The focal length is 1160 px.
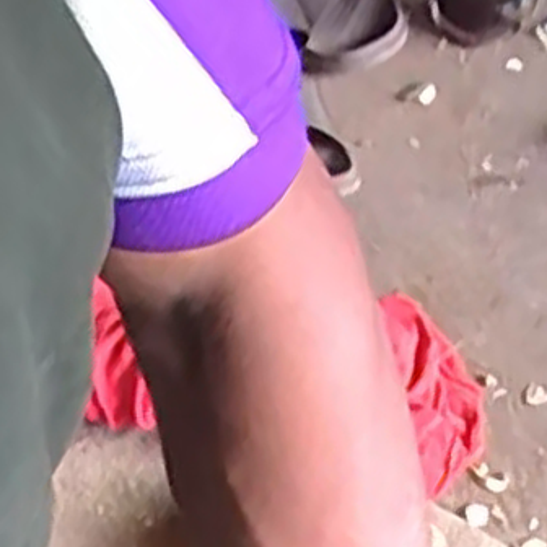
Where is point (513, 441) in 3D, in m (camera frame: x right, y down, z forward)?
(0.135, 0.095, 0.642)

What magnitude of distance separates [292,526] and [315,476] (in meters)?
0.017

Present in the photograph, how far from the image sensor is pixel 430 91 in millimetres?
838

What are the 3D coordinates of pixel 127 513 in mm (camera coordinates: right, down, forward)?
(-77, 127, 612)

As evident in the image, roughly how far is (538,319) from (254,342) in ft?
1.423

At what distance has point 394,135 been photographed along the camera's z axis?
826mm

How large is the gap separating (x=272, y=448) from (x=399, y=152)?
530mm

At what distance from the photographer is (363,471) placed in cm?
32.3

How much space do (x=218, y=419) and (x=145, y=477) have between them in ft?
0.984

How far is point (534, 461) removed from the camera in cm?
63.4

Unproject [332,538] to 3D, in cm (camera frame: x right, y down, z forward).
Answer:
(1.7, 7.5, 32.3)

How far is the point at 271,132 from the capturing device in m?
0.253

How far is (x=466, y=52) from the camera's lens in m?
0.889

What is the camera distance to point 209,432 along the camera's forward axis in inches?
12.87

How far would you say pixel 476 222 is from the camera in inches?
30.08

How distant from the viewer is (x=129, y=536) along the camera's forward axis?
603 mm

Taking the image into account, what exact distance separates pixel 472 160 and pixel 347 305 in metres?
0.505

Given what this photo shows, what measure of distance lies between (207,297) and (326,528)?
7.4cm
